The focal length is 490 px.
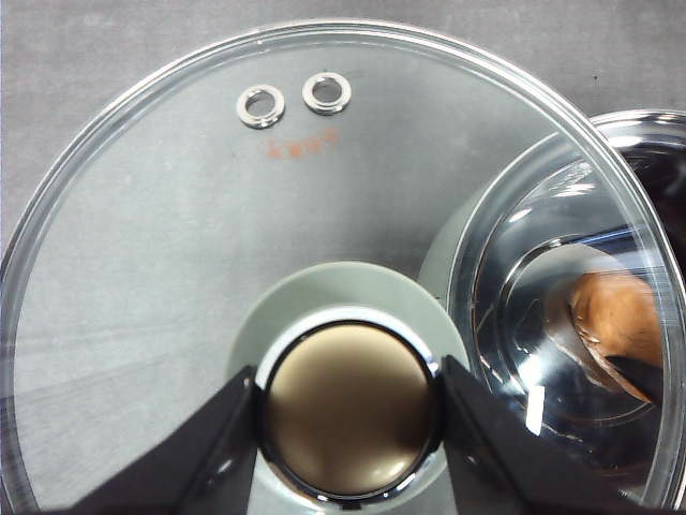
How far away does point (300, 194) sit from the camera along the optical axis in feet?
1.340

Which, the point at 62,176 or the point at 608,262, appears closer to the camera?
the point at 62,176

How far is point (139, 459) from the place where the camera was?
0.225 feet

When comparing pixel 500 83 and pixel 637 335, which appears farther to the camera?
pixel 637 335

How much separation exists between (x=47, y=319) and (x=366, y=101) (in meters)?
0.309

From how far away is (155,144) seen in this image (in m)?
0.396

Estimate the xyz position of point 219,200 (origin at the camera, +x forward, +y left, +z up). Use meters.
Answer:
(0.406, 0.115, 0.047)

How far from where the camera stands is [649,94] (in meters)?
0.429

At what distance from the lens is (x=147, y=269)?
0.396 meters

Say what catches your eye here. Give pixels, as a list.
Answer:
- glass lid (323, 215)

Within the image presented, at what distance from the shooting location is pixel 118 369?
384mm

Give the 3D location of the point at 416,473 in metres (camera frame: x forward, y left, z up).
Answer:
(0.076, -0.009, -0.034)

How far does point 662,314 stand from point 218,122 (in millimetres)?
337

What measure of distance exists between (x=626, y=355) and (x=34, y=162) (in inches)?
19.29

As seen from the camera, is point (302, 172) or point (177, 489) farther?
point (302, 172)

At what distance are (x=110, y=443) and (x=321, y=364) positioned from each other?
358 millimetres

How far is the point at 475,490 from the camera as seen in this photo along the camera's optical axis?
0.234 ft

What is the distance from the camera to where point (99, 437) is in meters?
0.375
